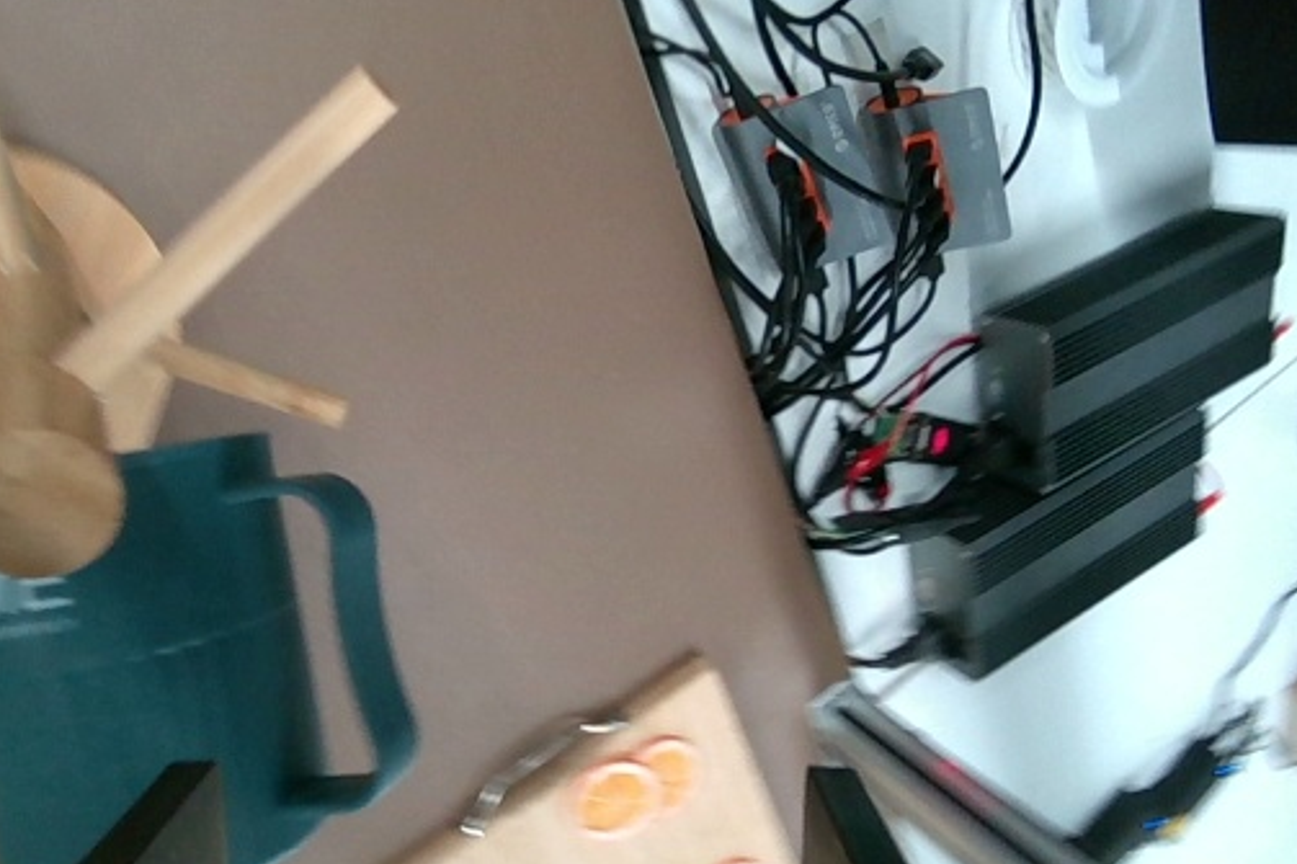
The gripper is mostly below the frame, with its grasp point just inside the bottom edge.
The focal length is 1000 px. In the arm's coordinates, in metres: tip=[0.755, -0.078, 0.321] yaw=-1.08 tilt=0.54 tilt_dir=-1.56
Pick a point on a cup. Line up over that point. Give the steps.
Cup: at (140, 661)
Where the gripper would land: (377, 635)
Error right in the image ≈ -0.048 m
Error up in the image ≈ 0.008 m, ignoring height (the point only appears below the landing spot because of the viewpoint)
Image right, in the arm's axes = (cos(yaw), sin(yaw)) = (cos(-1.08), sin(-1.08)) = (0.471, -0.882)
Image up, in the arm's axes = (-sin(yaw), cos(yaw)) = (0.882, 0.471)
Move = error right × image right + error up × image up = -0.048 × (0.471, -0.882) + 0.008 × (0.882, 0.471) = (-0.016, 0.046) m
New position = tip + move = (0.755, -0.078) + (-0.016, 0.046) = (0.739, -0.032) m
Distance to move = √((-0.016)² + 0.046²) = 0.049 m
Lined up before moving (within 0.02 m)? 0.049 ≥ 0.02, so no
